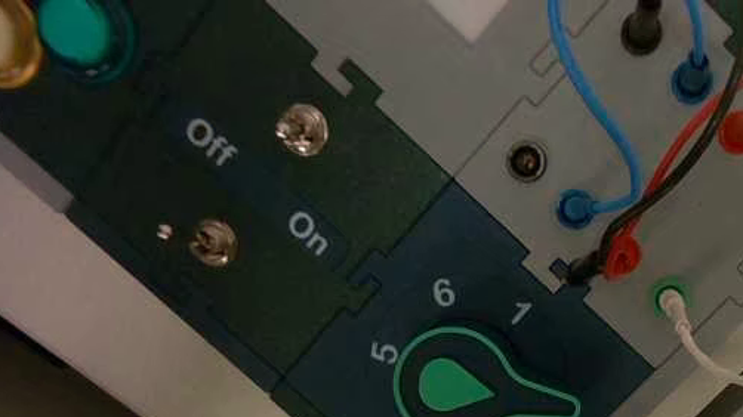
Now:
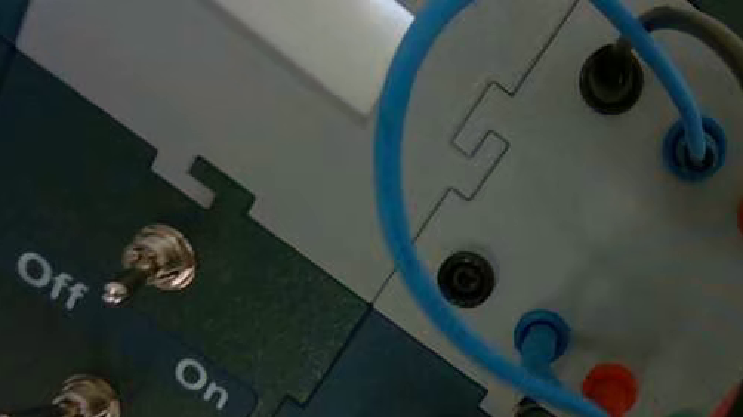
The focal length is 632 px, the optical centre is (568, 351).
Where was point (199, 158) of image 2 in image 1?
[347, 60]
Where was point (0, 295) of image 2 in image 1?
[168, 150]
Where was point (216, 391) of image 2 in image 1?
[318, 239]
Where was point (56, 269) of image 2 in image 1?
[217, 133]
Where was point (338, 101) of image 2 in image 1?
[452, 29]
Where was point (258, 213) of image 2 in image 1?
[382, 103]
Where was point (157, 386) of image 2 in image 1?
[271, 234]
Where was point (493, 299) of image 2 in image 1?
[544, 179]
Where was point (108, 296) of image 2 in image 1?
[279, 131]
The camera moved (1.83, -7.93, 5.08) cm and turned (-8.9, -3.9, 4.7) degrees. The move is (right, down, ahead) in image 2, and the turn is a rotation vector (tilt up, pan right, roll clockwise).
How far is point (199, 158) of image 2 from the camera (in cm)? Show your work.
In image 1: (347, 60)
Lens distortion: small
Corrected for the turn = (347, 60) rotated by (8.9, 3.9, -4.7) degrees = (349, -41)
Disparity in y = -41 - 158 = -199 px
Pixels from centre = -41 - 351 = -392 px
Depth = (focal length × move down - pixels from centre × move ahead) / disparity = (632 × (-7.93) - (-392) × 5.08) / (-199) = (-5011.76 - (-1991.36)) / (-199) = -3020.4 / (-199) = 15.2 cm
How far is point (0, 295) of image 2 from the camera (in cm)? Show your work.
In image 1: (168, 150)
Lens distortion: small
Corrected for the turn = (168, 150) rotated by (8.9, 3.9, -4.7) degrees = (186, 80)
Disparity in y = 80 - 295 = -215 px
Pixels from centre = 80 - 351 = -271 px
Depth = (focal length × move down - pixels from centre × move ahead) / disparity = (632 × (-7.93) - (-271) × 5.08) / (-215) = (-5011.76 - (-1376.68)) / (-215) = -3635.08 / (-215) = 16.9 cm
